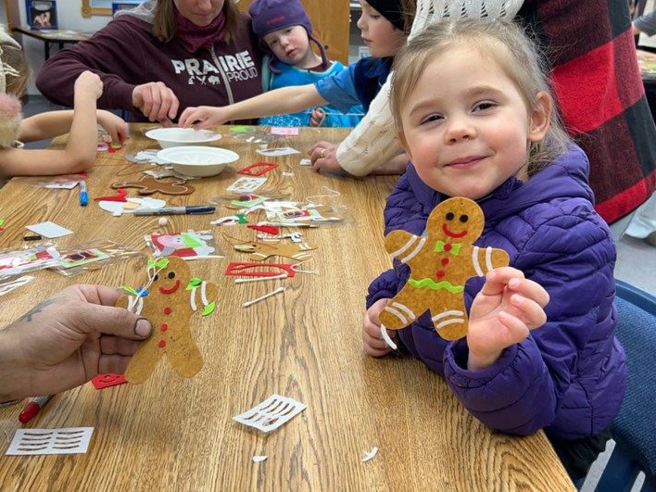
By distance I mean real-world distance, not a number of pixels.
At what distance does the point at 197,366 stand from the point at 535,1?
936 mm

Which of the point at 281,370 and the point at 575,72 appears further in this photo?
the point at 575,72

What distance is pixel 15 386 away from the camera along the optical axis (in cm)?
86

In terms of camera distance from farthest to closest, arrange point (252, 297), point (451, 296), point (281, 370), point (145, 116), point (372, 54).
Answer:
point (145, 116) > point (372, 54) > point (252, 297) > point (281, 370) > point (451, 296)

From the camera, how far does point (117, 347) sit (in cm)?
92

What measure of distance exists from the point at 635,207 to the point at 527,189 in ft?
2.11

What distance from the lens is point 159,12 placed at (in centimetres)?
256

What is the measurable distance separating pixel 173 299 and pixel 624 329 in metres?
0.82

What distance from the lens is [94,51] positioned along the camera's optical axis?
2565 mm

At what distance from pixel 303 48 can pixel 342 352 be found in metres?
1.98

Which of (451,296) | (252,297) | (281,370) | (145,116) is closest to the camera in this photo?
(451,296)

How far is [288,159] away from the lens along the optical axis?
6.96 feet

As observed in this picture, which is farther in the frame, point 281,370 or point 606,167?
point 606,167

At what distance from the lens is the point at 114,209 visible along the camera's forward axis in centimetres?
164

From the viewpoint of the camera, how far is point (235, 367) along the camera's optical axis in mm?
992

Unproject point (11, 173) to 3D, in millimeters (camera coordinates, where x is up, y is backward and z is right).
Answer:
(189, -1853, -830)

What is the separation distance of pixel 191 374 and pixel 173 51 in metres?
2.02

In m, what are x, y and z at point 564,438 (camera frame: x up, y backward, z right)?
(-0.28, -0.97, 0.34)

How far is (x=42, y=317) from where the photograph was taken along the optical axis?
87cm

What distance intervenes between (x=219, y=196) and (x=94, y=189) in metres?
0.32

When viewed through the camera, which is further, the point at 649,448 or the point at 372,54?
the point at 372,54

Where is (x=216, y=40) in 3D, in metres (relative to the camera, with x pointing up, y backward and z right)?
(0.79, -2.68, -0.43)

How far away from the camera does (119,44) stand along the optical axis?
8.46 ft
